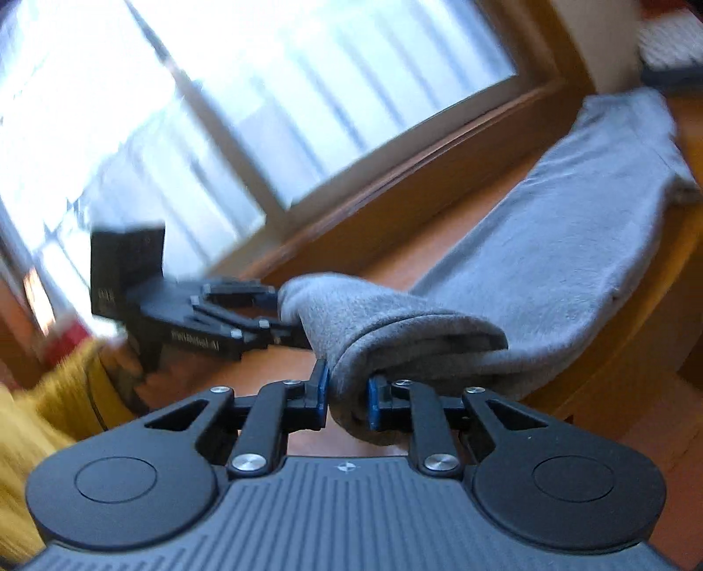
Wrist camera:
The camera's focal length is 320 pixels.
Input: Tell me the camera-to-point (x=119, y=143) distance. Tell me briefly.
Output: Estimated at 518 mm.
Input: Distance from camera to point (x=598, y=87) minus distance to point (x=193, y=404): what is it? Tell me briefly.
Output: 408 mm.
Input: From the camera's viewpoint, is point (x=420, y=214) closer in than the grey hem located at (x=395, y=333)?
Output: no
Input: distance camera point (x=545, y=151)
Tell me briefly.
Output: Depth: 509 mm.
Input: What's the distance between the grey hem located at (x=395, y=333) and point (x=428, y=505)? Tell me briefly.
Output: It's about 73 mm.
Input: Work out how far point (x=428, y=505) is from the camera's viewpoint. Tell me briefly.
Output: I'd estimate 48 mm.
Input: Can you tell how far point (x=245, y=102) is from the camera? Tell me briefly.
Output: Roughly 551 mm.
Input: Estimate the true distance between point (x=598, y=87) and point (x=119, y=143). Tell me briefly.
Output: I'd say 1061 mm.
